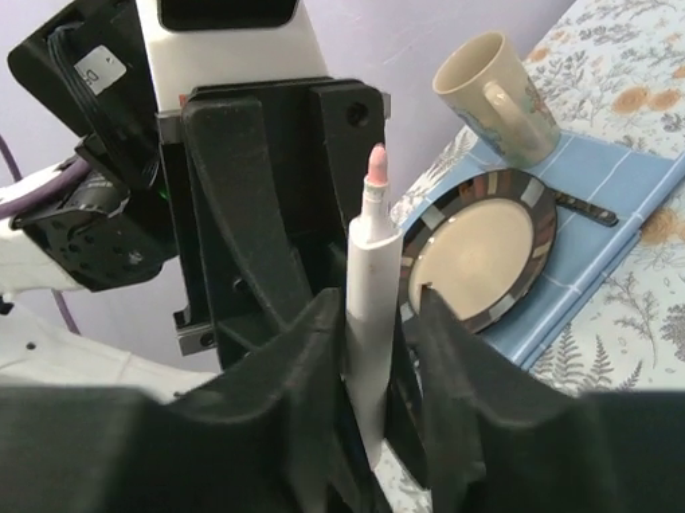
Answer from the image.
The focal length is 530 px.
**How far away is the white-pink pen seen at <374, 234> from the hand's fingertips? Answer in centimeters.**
~3.9cm.

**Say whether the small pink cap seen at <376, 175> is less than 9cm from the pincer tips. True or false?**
True.

